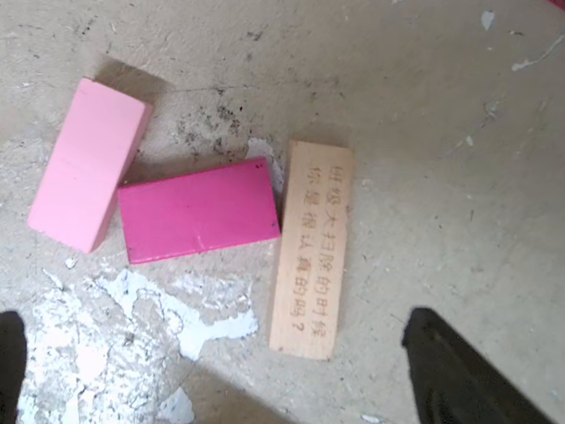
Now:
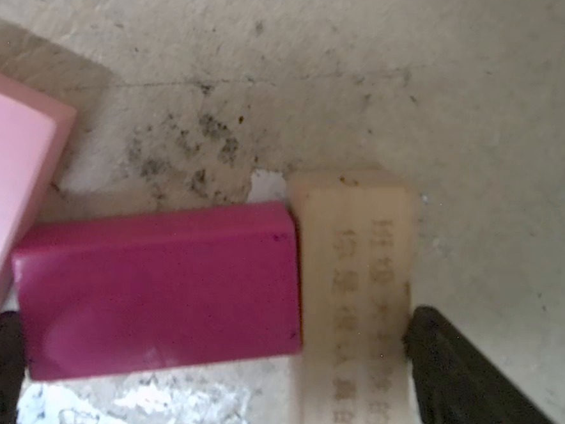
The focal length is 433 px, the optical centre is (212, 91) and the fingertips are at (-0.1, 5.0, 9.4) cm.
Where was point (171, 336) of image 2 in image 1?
[204, 230]
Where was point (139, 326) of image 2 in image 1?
[187, 224]
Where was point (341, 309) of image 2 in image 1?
[307, 214]
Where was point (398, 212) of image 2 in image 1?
[344, 161]
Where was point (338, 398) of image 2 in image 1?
[299, 269]
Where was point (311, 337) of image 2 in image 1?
[287, 229]
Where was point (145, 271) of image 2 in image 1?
[189, 192]
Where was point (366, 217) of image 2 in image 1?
[327, 162]
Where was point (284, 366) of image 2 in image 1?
[272, 258]
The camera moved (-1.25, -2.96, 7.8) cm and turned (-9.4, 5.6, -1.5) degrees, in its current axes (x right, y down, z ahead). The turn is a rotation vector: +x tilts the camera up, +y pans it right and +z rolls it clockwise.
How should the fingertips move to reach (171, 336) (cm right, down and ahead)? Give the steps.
Same point in image 1: (204, 230)
Lens distortion: small
Without the rotation = (204, 230) rotated by (9.4, -5.6, 1.5) degrees = (160, 155)
Disparity in y = 155 − 336 = -181 px
Pixels from centre = 155 − 91 = 64 px
Depth = (focal length × move down − pixels from centre × move ahead) ÷ disparity = (433 × (-2.96) − 64 × 7.8) ÷ (-181) = (-1281.68 − 499.2) ÷ (-181) = -1780.88 ÷ (-181) = 9.8 cm
Right of the camera ≈ -0.9 cm
Down from the camera ≈ 5.2 cm
Offset = (right, down, depth) − fingertips = (-0.9, 5.2, 9.8) − (-0.1, 5.0, 9.4) = (-0.8, 0.2, 0.4) cm
Between the fingers? yes
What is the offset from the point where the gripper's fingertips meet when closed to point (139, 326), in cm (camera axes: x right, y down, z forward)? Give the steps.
Same point in image 1: (187, 224)
Lens distortion: small
Without the rotation = (187, 224) rotated by (9.4, -5.6, 1.5) degrees = (143, 149)
Disparity in y = 149 − 326 = -177 px
Pixels from centre = 149 − 91 = 58 px
Depth = (focal length × move down − pixels from centre × move ahead) ÷ disparity = (433 × (-2.96) − 58 × 7.8) ÷ (-177) = (-1281.68 − 452.4) ÷ (-177) = -1734.08 ÷ (-177) = 9.8 cm
Right of the camera ≈ -1.7 cm
Down from the camera ≈ 5.0 cm
Offset = (right, down, depth) − fingertips = (-1.7, 5.0, 9.8) − (-0.1, 5.0, 9.4) = (-1.6, 0.0, 0.4) cm
Between the fingers? yes
